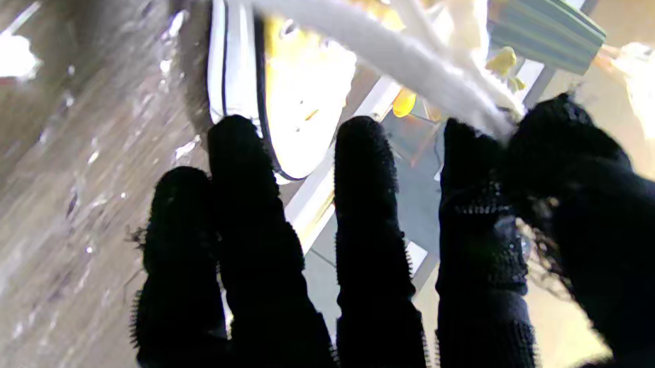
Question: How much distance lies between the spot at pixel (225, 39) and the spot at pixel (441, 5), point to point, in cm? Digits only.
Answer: 9.4

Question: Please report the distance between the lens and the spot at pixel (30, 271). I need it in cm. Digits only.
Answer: 15.7

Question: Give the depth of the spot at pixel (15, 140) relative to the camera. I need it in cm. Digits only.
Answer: 11.5

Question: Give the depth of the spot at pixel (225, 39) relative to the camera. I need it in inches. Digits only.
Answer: 6.5

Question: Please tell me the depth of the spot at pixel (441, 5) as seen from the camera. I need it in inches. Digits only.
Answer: 4.5

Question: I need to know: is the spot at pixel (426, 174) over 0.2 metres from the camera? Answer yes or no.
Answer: yes

